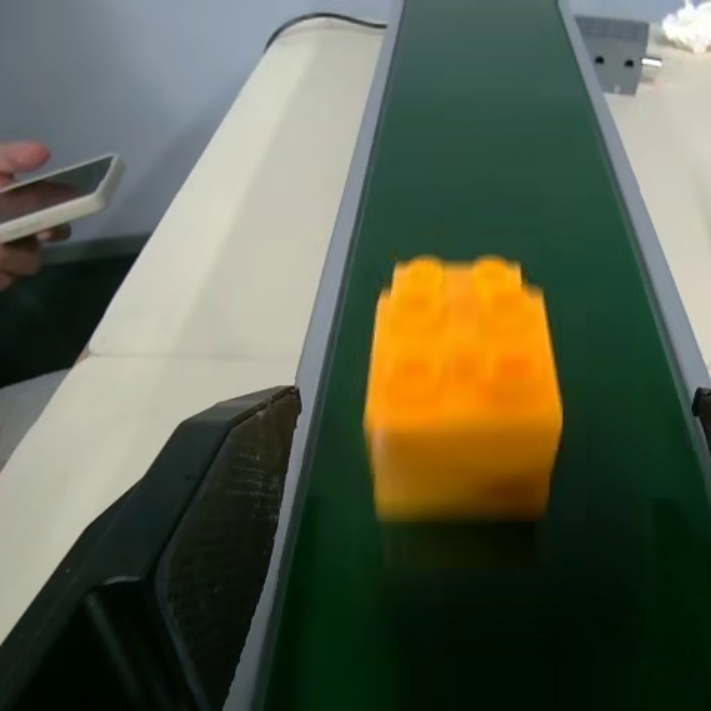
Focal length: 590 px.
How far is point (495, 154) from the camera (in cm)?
18.9
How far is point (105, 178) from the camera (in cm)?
42.5
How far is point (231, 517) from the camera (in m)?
0.073
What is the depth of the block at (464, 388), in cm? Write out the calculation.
True size ≈ 3.0 cm
Opposite edges: (367, 390), (558, 388)
Size in pixels = √((558 − 367)² + (390 − 388)²) = 191 px
Distance from the camera = focal length × true size ÷ size in pixels = 590 × 3.0 ÷ 191 = 9.3 cm
